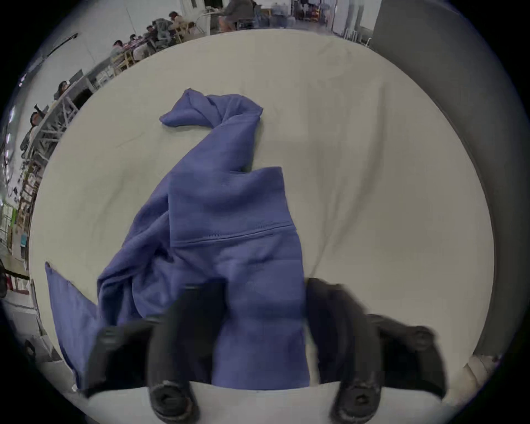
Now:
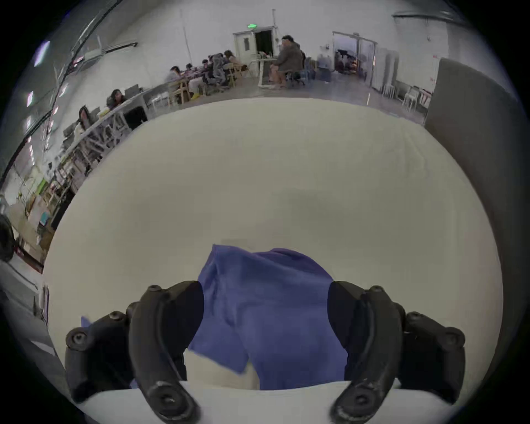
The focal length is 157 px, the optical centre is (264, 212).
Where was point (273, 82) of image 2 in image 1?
[222, 32]
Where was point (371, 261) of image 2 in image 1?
[242, 85]
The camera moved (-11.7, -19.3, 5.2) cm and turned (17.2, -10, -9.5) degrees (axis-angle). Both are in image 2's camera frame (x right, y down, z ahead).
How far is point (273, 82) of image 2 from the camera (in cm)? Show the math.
In image 1: (222, 32)
Lens distortion: too large to triangulate
Depth by eye: about 291.7 cm
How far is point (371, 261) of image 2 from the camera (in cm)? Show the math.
In image 1: (242, 85)
Lens distortion: too large to triangulate
Depth by eye: about 17.7 cm
